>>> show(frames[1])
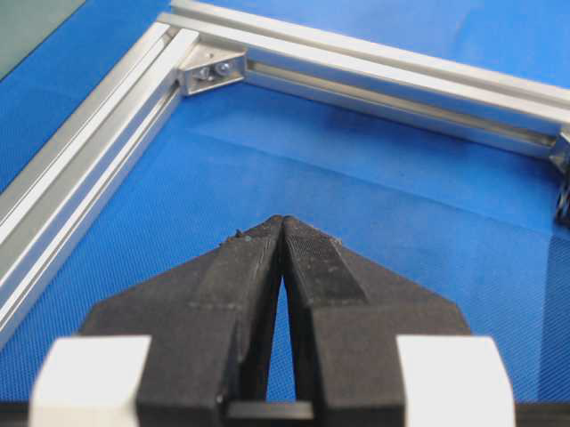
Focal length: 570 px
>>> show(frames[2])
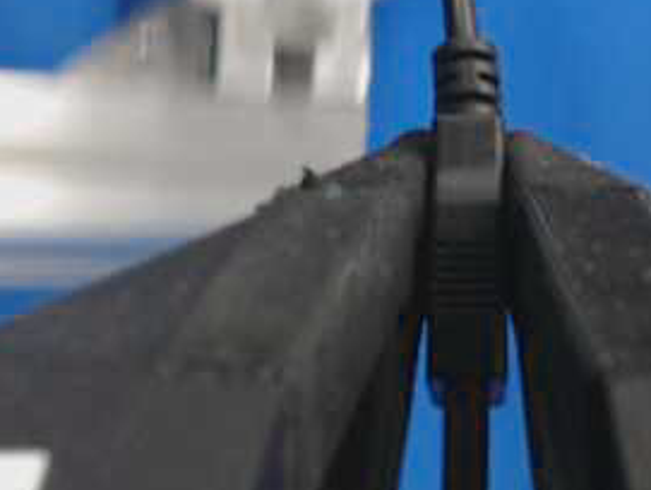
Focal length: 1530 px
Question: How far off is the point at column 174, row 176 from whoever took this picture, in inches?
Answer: Approximately 11.1 inches

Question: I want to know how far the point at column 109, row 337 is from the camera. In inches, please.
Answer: Approximately 3.3 inches

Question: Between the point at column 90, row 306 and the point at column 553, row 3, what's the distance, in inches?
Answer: Approximately 10.4 inches

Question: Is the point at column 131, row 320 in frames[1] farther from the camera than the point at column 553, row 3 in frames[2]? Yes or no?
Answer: No

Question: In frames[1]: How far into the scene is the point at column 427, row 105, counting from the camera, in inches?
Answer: Approximately 12.1 inches

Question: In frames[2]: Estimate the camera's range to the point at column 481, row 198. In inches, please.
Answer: Approximately 5.7 inches

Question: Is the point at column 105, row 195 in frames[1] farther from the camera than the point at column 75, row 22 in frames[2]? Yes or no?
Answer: No

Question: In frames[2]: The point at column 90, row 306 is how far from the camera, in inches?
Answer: Approximately 3.5 inches

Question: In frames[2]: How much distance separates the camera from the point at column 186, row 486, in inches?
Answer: Approximately 2.7 inches

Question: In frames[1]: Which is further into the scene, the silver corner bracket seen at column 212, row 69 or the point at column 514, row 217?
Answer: The silver corner bracket seen at column 212, row 69

